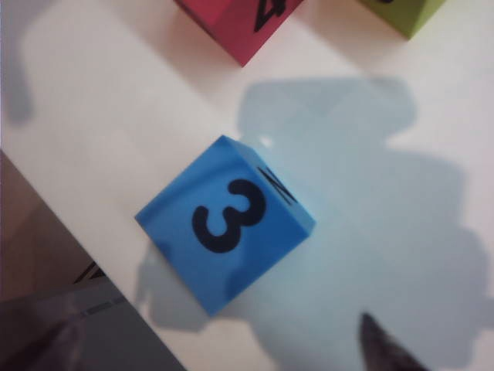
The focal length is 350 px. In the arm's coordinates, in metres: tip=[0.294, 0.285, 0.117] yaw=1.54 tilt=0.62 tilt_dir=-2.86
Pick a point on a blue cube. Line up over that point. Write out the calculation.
Blue cube: pixel (224, 224)
Spot straight below the gripper: (250, 288)
Offset right in the image ≈ -0.011 m
Offset up in the image ≈ 0.023 m
Image right, in the arm's axes = (cos(yaw), sin(yaw)) = (cos(1.54), sin(1.54)) = (0.031, 1.000)
Image up, in the arm's axes = (-sin(yaw), cos(yaw)) = (-1.000, 0.031)
Move = offset right × image right + offset up × image up = -0.011 × (0.031, 1.000) + 0.023 × (-1.000, 0.031) = (-0.023, -0.010) m
Target = tip + move = (0.294, 0.285) + (-0.023, -0.010) = (0.271, 0.275) m
Length of the move = √((-0.023)² + (-0.010)²) = 0.025 m
Lined up before moving (within 0.02 m)? 0.025 ≥ 0.02, so no
